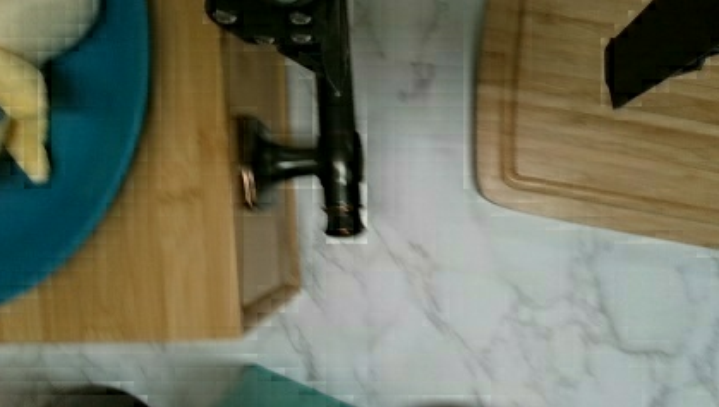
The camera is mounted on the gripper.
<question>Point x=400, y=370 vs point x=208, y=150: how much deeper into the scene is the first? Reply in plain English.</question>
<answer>It's 5.1 inches farther away.</answer>
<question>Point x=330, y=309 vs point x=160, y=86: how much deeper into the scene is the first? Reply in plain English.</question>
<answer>It's 5.2 inches farther away.</answer>
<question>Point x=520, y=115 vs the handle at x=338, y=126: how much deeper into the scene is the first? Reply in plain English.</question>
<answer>It's 2.5 inches farther away.</answer>
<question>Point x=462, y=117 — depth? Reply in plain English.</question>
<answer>Its depth is about 14.6 inches.</answer>
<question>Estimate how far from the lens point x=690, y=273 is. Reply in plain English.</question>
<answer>Roughly 14.0 inches.</answer>
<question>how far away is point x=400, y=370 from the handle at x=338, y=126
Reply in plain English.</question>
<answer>7.6 inches</answer>
